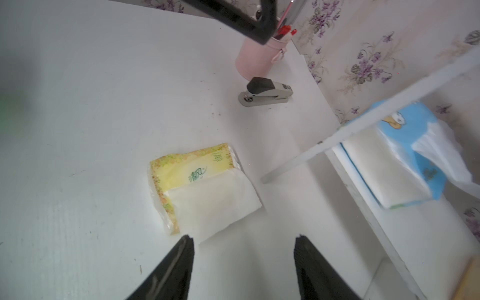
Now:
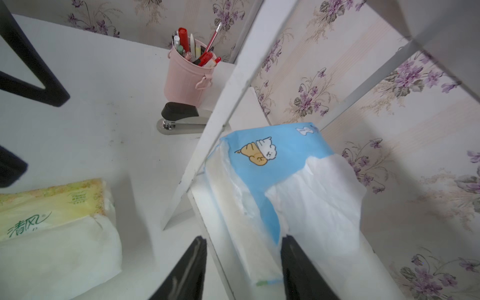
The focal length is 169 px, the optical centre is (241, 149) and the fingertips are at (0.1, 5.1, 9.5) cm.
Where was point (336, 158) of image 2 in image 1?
[441, 123]
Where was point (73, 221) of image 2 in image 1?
[221, 173]
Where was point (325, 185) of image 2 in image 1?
[441, 142]
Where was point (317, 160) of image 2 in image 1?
[431, 124]
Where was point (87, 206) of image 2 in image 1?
[224, 163]
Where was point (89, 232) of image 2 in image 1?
[234, 180]
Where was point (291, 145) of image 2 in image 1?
[413, 114]
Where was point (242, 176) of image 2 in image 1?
[389, 134]
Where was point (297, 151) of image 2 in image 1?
[419, 118]
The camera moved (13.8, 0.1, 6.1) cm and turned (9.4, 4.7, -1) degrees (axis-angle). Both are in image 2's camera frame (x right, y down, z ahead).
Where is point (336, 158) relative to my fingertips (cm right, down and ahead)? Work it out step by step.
In image 1: (441, 123)
Lens distortion: small
With the camera's turn undone = (441, 123) rotated by (-9.4, -4.7, 1) degrees = (409, 155)
Disparity in x = 409 − 336 = 73 px
Pixels from centre = 409 − 241 = 168 px
Depth = (focal length × move right − pixels from centre × move ahead) / disparity = (169 × 13.8 − 168 × 6.1) / 73 = (2332.2 − 1024.8) / 73 = 1307.4 / 73 = 17.9 cm
Right of the camera = (x − centre x) × depth / focal length = (336 − 241) × 17.9 / 169 = 10.1 cm
Down from the camera = (y − centre y) × depth / focal length = (158 − 149) × 17.9 / 169 = 1.0 cm
From the fingertips = (right, down, depth) − fingertips = (10.1, 1.0, 17.9) − (0.1, 5.1, 9.5) = (10.0, -4.1, 8.4) cm
If I closed now, would that point be between the fingertips? no
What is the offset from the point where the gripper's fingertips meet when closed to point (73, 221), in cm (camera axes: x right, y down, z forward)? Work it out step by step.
In image 1: (221, 173)
Lens distortion: small
With the camera's turn undone = (221, 173) rotated by (-9.4, -4.7, 1) degrees = (205, 202)
Disparity in x = 205 − 73 = 132 px
Pixels from centre = 205 − 241 = -36 px
Depth = (focal length × move right − pixels from centre × move ahead) / disparity = (169 × 13.8 − (-36) × 6.1) / 132 = (2332.2 − (-219.6)) / 132 = 2551.8 / 132 = 19.3 cm
Right of the camera ≈ -19.3 cm
Down from the camera ≈ 7.7 cm
From the fingertips = (right, down, depth) − fingertips = (-19.3, 7.7, 19.3) − (0.1, 5.1, 9.5) = (-19.4, 2.6, 9.8) cm
If I closed now, would that point be between the fingertips? no
